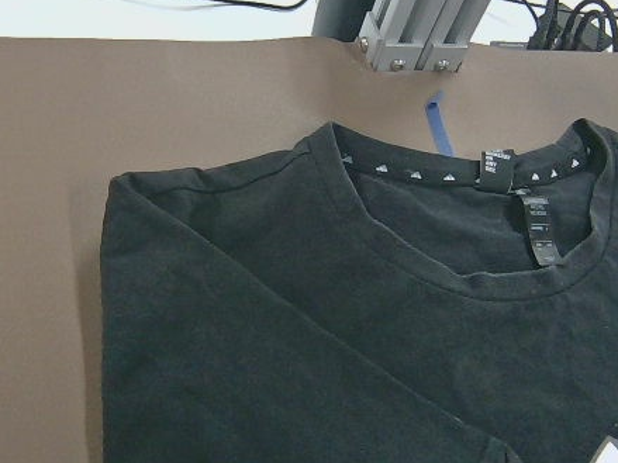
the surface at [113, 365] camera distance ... 27.2cm
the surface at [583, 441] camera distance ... 31.1cm
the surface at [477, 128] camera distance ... 42.1cm
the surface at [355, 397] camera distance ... 29.4cm
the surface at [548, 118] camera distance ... 44.2cm
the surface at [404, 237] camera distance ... 35.6cm
